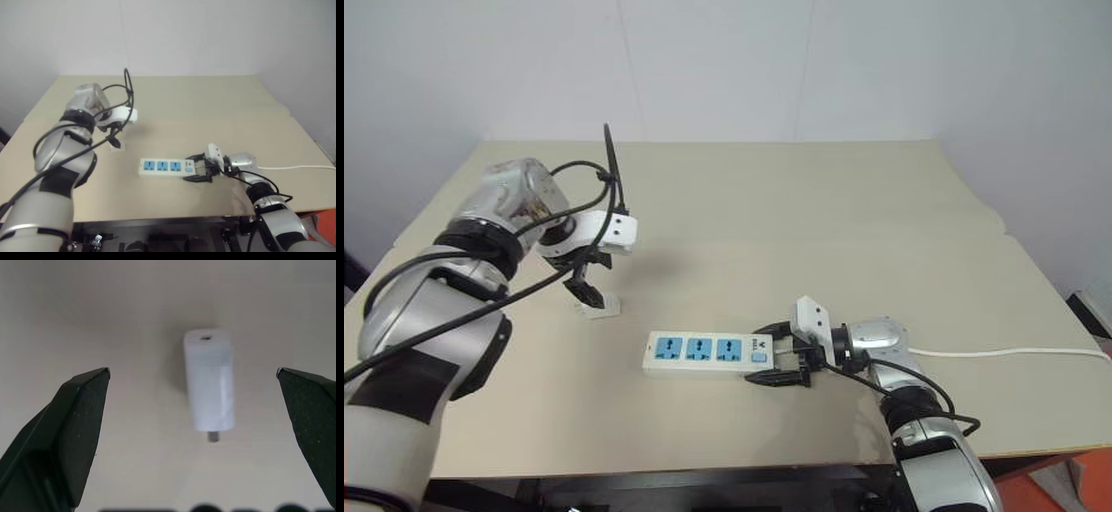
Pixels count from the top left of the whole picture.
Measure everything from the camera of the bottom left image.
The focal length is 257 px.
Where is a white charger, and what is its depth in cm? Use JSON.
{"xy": [208, 379], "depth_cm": 12.7}
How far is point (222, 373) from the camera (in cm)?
12.6
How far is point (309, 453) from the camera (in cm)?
8.1
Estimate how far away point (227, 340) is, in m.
0.126
